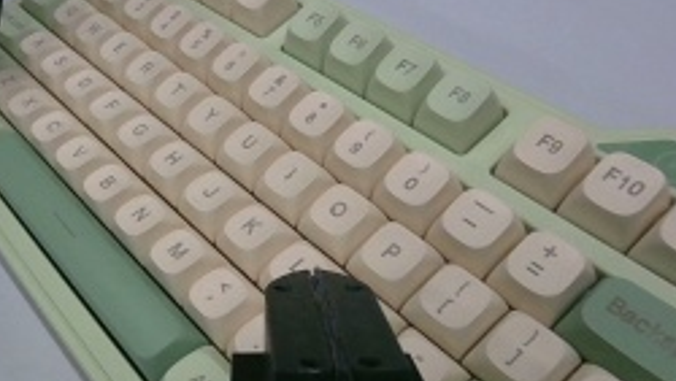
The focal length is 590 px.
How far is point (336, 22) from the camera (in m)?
0.184
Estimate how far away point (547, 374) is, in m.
0.121
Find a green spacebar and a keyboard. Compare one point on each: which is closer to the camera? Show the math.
Green spacebar: pixel (155, 336), depth ≈ 14.9 cm
Keyboard: pixel (196, 139), depth ≈ 18.4 cm
Comparison: 14.9 < 18.4
Answer: green spacebar
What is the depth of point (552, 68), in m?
0.208
